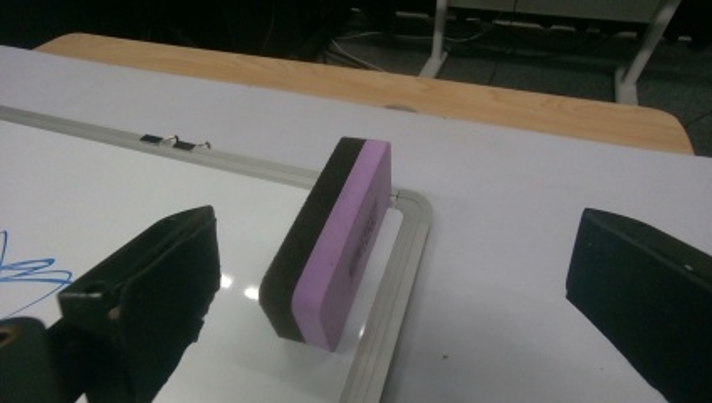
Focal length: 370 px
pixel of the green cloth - Not visible.
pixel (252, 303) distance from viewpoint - 7.8 inches.
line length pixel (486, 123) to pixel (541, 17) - 62.0 inches.
